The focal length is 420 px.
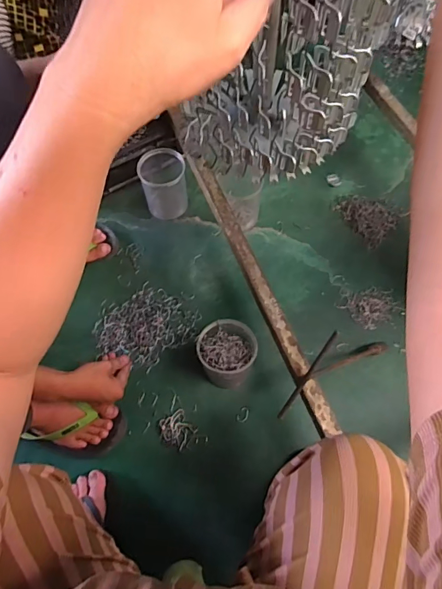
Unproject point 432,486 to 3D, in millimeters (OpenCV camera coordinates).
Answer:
(90, 82, 177)

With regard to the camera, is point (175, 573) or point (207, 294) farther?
point (207, 294)

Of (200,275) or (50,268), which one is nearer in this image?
(50,268)

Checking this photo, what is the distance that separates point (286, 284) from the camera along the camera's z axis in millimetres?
939

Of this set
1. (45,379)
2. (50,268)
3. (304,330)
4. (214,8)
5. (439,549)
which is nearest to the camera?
(439,549)

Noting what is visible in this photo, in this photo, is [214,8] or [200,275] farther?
[200,275]

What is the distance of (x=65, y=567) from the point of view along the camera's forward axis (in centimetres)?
38.0

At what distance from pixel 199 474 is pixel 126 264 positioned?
474 millimetres

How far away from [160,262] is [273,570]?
0.676m

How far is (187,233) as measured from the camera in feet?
3.291

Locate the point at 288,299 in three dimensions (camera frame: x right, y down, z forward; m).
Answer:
(0.151, 0.012, 0.929)

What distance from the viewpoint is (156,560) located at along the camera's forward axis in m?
0.726

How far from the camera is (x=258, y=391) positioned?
32.56 inches

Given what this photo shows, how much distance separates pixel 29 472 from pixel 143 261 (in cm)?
60.9

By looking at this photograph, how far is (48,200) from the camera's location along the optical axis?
0.212 metres

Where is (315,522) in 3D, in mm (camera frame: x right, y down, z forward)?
(90, 218, 397)

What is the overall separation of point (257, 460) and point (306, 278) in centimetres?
39.7

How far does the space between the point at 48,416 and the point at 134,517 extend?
23.8 centimetres

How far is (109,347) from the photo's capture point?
87.1 cm

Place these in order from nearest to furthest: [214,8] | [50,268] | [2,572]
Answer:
[214,8], [50,268], [2,572]

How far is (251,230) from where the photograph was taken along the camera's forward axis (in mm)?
990

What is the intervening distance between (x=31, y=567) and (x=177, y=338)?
54.8 centimetres

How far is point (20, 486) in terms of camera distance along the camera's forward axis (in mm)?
377
